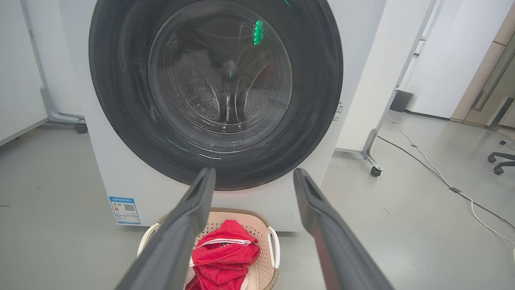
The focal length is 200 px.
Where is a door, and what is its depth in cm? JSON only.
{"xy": [116, 100], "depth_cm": 38.0}
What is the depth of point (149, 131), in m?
0.421
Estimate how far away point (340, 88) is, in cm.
38.0
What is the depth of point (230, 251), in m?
0.433
